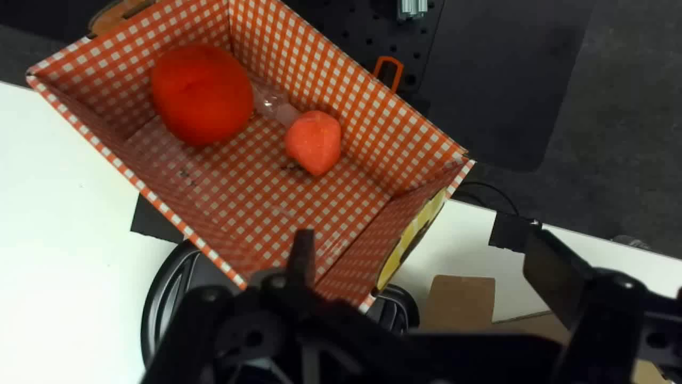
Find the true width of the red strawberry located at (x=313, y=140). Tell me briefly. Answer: Just about 4.9 centimeters.
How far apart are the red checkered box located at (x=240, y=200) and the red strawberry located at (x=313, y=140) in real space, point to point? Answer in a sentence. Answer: It's about 8.4 centimeters.
